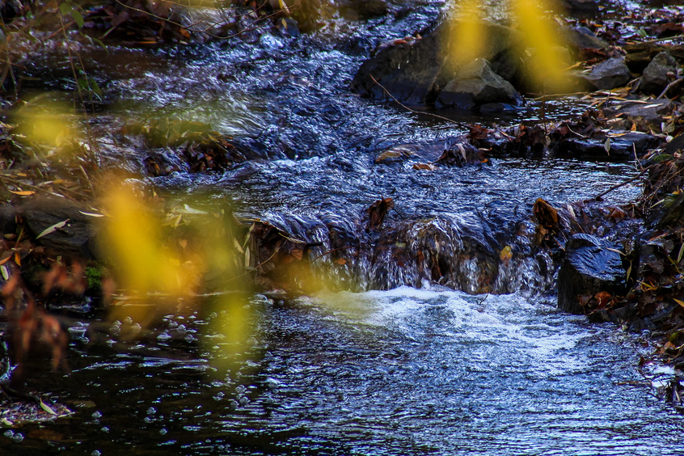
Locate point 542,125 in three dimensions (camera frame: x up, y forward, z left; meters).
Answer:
(0.78, 15.81, -1.53)

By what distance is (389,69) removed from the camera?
17570 millimetres

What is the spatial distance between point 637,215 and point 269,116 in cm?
400

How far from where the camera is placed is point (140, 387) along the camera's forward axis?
30.9 ft

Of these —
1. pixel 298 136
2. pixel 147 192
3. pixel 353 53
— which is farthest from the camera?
pixel 353 53

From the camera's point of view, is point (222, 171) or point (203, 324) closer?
point (203, 324)

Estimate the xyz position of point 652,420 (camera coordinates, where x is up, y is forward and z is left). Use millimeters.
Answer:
(-833, 8988, -1343)

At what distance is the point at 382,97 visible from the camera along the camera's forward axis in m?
17.3

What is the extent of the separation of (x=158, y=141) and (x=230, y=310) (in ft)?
11.5

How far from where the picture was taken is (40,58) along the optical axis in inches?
663

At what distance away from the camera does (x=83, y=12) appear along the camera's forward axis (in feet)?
58.9

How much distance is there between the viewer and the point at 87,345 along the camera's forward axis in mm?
10217

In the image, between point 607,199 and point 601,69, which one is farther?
point 601,69

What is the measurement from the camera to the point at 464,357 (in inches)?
404

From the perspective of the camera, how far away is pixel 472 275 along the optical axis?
485 inches

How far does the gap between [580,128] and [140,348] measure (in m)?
6.34

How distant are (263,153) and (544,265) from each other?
346 centimetres

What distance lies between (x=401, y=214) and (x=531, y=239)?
0.88m

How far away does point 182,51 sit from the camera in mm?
17854

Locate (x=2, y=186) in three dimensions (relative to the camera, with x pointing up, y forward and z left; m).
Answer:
(0.24, 11.98, 1.93)

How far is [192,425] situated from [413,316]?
276cm

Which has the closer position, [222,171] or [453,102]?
[222,171]

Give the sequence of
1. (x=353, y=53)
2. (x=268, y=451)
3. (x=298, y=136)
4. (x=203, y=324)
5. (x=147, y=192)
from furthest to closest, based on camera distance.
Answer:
(x=353, y=53) > (x=298, y=136) > (x=147, y=192) > (x=203, y=324) > (x=268, y=451)
